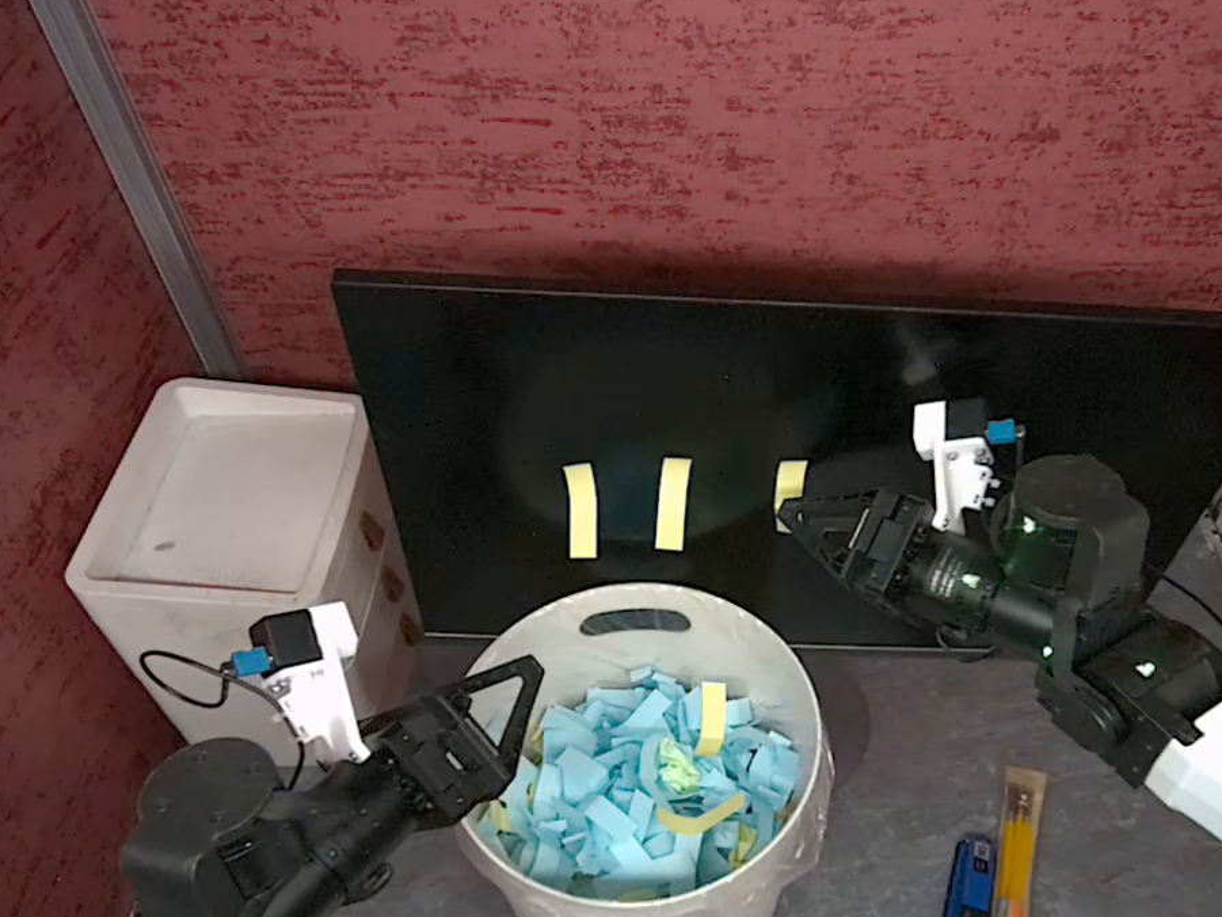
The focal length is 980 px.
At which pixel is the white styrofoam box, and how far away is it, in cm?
(235, 508), 89.1 cm
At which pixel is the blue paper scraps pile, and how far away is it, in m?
(658, 784), 0.738 m
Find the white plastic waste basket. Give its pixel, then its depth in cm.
(655, 818), 71.3 cm
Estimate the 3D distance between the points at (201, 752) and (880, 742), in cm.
70.3
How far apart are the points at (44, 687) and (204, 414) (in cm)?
29.8
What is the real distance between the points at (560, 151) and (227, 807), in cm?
70.6
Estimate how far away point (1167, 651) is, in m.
0.531
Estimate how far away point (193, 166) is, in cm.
93.7
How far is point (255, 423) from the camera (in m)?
0.960
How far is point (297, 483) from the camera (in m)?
0.907
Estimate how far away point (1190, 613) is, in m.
1.142
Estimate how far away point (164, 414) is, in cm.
93.9
